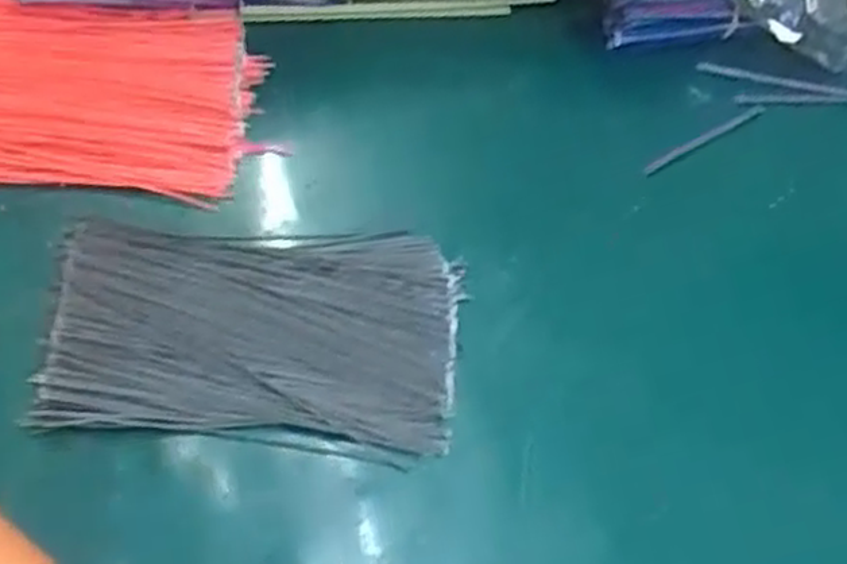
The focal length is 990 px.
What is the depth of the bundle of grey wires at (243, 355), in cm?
44.3
